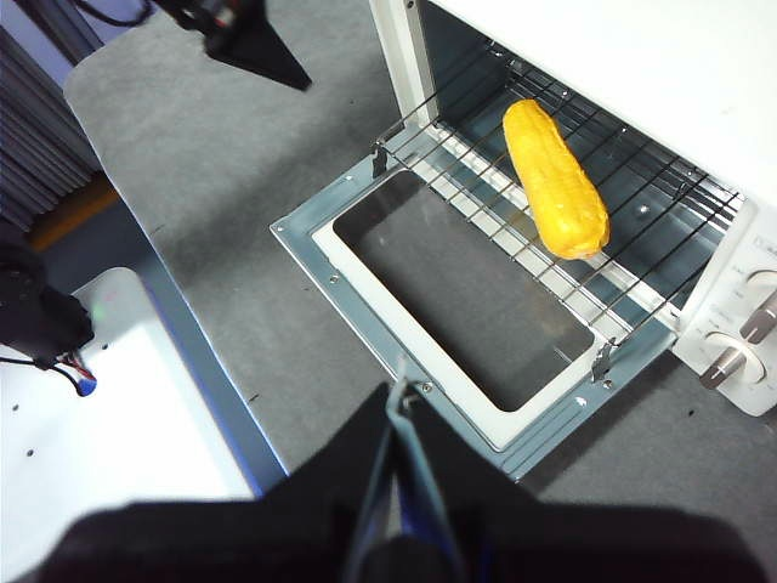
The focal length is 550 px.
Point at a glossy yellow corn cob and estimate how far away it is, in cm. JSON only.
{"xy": [567, 207], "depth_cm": 33.8}
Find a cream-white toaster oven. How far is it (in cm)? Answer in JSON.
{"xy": [516, 339], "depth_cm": 43.5}
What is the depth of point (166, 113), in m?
0.633
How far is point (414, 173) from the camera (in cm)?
52.5
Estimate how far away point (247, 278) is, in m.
0.510
